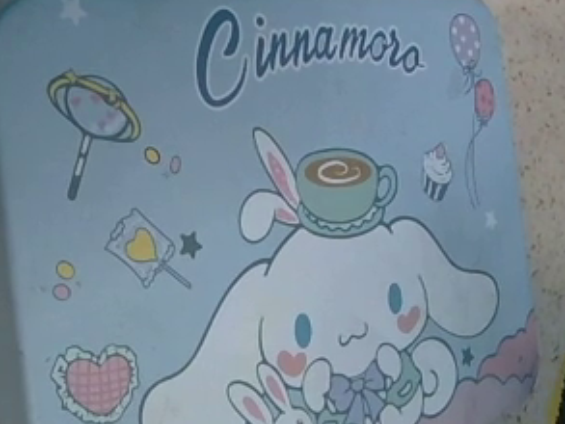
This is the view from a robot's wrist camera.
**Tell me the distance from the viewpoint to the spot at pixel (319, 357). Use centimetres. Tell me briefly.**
The spot at pixel (319, 357) sits 19.4 centimetres from the camera.

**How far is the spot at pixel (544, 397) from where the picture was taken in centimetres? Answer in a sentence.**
The camera is separated from the spot at pixel (544, 397) by 40.8 centimetres.

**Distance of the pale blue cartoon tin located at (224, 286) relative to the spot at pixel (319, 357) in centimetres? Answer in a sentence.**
The segment joining the spot at pixel (319, 357) and the pale blue cartoon tin located at (224, 286) has a length of 3.5 centimetres.

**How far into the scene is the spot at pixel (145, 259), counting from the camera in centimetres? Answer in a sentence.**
The range from the camera to the spot at pixel (145, 259) is 15.9 centimetres.

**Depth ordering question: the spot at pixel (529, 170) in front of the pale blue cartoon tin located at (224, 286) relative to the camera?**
no

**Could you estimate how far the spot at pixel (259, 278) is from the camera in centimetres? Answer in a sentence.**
In this image, the depth of the spot at pixel (259, 278) is roughly 18.1 centimetres.

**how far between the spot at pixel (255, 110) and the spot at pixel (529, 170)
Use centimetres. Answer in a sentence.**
The straight-line distance between the spot at pixel (255, 110) and the spot at pixel (529, 170) is 26.0 centimetres.

